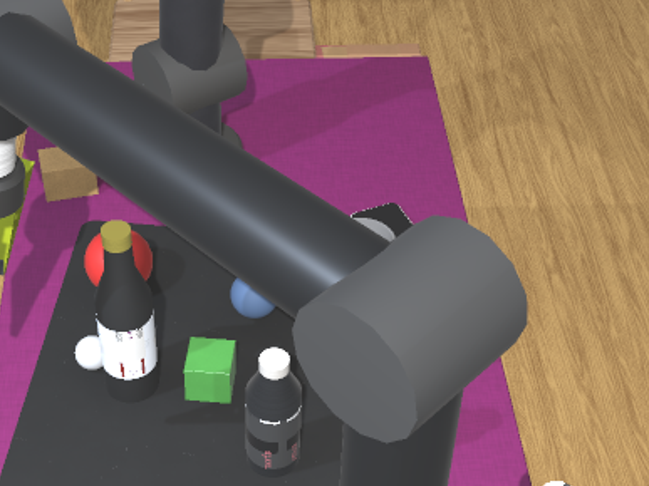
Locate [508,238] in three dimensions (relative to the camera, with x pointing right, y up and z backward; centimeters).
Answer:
(43.5, 1.0, -290.1)

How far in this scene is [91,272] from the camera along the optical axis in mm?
1425

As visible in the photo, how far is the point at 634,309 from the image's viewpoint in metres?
2.746

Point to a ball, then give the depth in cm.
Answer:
[89,352], 134.7 cm

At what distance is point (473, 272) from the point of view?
66.3 centimetres

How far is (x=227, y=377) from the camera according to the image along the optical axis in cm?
131.6

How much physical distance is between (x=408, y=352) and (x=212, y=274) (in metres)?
0.888

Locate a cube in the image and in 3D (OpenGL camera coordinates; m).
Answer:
(210, 369), at (-0.123, -0.137, -1.315)

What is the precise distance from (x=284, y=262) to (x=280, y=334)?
73.1 centimetres

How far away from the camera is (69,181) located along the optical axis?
5.143 feet

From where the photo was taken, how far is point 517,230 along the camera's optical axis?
115.12 inches

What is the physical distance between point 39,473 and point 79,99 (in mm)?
573

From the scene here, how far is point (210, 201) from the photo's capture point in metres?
0.740

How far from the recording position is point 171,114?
796 millimetres

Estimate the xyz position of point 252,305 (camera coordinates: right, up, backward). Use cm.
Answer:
(-8.3, -7.2, -140.6)
